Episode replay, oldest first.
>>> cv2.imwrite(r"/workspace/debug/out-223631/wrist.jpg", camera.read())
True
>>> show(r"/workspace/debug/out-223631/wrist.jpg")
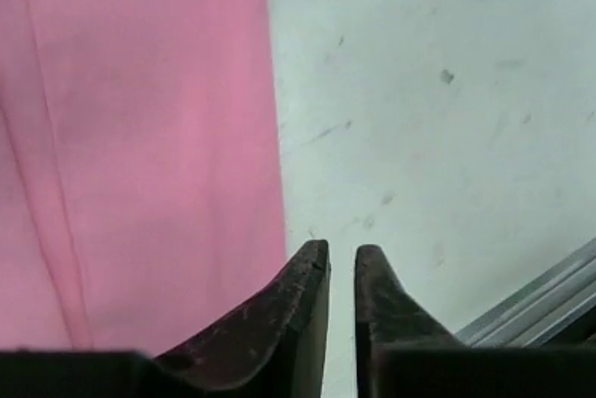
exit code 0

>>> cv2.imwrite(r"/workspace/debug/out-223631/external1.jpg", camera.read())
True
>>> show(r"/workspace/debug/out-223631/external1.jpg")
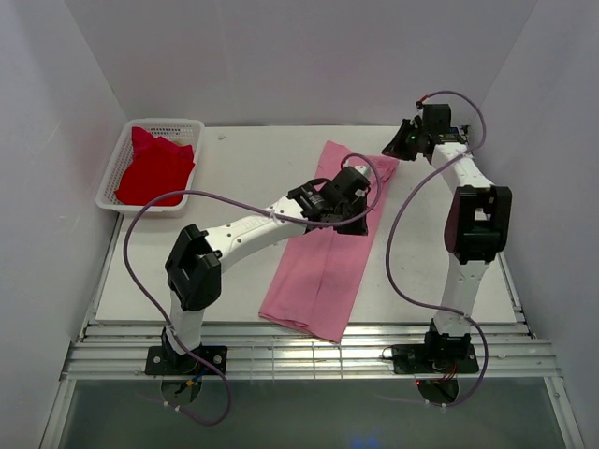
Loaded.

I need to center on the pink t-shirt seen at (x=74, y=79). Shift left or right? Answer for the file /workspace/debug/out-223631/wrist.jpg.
Left.
